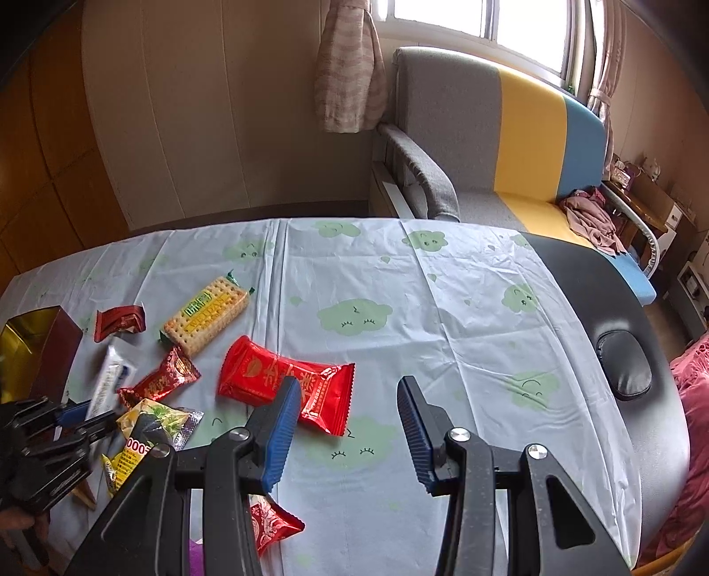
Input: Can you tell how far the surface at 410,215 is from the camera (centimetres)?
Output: 76.5cm.
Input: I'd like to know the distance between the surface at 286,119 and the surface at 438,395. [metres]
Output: 1.173m
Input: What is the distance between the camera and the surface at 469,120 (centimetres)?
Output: It's 71.7cm away.
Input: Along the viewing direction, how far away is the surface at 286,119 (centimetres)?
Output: That's 92.2cm.
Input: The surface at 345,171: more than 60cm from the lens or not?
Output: Yes.
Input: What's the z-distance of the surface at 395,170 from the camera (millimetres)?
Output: It's 952mm away.
